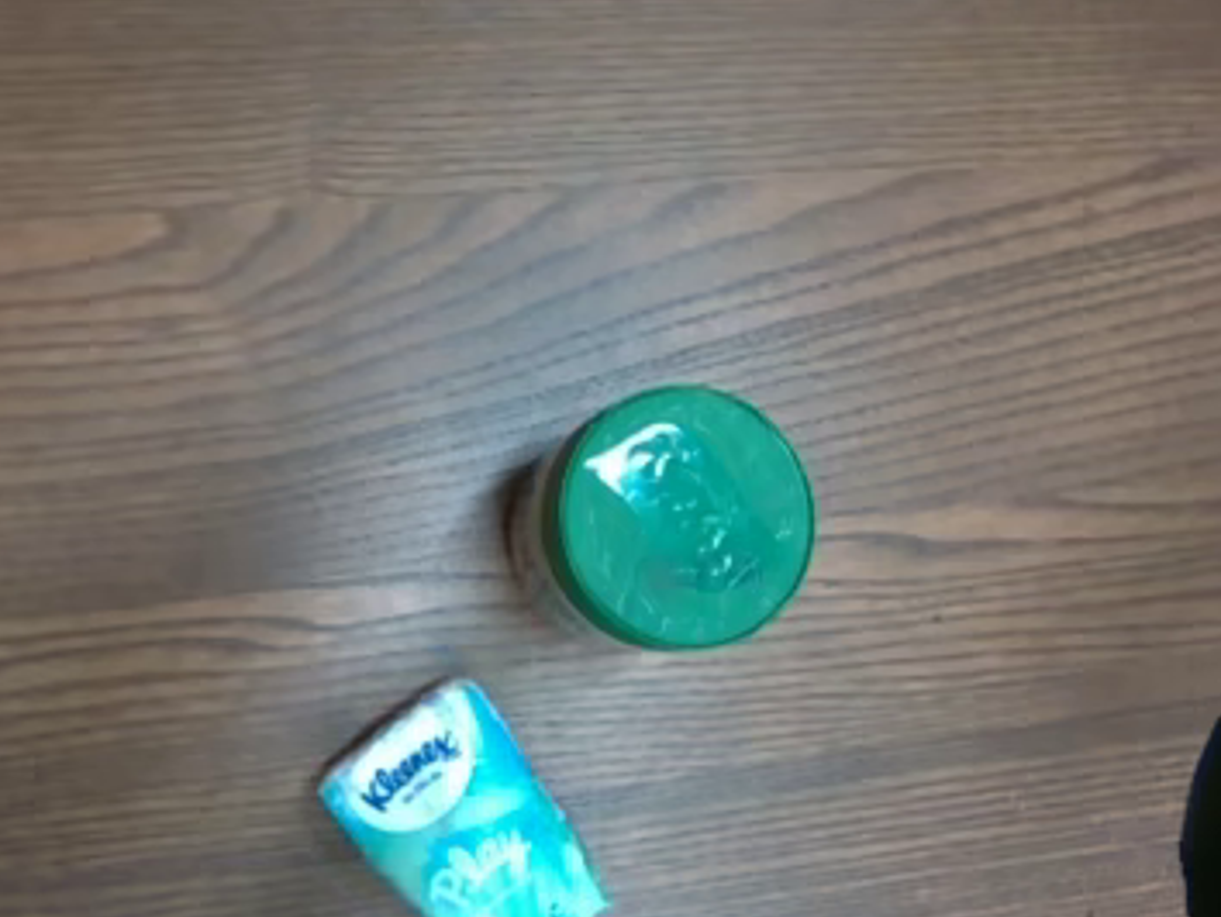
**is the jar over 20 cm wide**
no

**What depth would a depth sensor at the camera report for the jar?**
27.1 cm.

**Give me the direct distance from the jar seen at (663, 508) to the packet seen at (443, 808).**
10.6 cm

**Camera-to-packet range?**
Maybe 30.2 cm.

